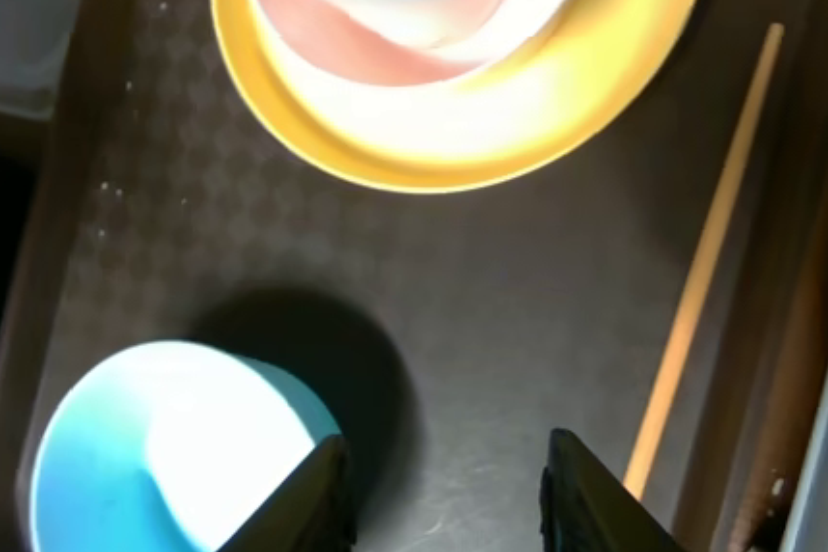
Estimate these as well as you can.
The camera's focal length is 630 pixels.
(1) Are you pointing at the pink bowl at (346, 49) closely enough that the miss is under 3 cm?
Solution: no
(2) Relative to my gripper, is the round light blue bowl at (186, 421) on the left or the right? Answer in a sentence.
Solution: To bring the tool in line with the round light blue bowl at (186, 421), nudge it left.
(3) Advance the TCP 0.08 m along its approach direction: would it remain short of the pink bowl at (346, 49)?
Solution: yes
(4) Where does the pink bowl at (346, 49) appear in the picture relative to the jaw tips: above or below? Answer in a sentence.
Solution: In the picture, the pink bowl at (346, 49) is above the jaw tips.
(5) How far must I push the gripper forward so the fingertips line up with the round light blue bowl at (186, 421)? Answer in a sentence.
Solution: The approach depth from the fingertips to the round light blue bowl at (186, 421) is about 5.2 in.
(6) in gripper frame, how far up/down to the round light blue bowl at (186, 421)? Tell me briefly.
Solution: It's 3.8 in down.
